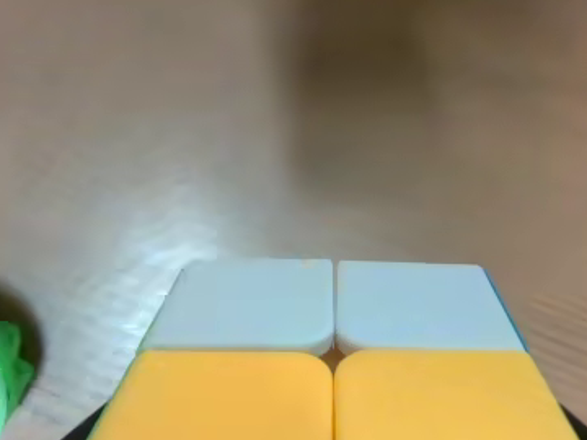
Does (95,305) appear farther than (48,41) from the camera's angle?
Yes

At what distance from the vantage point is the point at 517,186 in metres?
0.199

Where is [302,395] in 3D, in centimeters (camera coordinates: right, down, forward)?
(0.1, 2.2, 6.7)

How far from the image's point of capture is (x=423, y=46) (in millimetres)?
187

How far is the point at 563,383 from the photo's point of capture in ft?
0.711

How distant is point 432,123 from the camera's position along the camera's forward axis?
193 mm

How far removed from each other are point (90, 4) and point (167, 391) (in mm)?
158

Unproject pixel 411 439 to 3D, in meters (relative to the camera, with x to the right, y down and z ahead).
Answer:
(0.014, 0.025, 0.062)

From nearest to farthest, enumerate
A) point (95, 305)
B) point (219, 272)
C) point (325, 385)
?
point (325, 385) < point (219, 272) < point (95, 305)

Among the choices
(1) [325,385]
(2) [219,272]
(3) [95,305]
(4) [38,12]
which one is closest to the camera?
(1) [325,385]

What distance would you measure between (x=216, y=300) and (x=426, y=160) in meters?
0.132

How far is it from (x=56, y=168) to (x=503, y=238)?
169 millimetres

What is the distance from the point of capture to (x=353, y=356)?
7.3 centimetres

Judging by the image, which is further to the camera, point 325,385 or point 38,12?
point 38,12

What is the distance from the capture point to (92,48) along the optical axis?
186 mm

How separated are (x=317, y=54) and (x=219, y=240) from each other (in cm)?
7.7

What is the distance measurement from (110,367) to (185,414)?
15.9cm

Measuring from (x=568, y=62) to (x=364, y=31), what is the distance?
78mm

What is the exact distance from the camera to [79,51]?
18.6cm

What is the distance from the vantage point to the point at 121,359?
0.688 feet

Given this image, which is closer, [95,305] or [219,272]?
[219,272]

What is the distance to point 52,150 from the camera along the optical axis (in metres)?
0.193

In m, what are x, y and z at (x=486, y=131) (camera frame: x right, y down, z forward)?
(0.073, -0.033, 0.194)
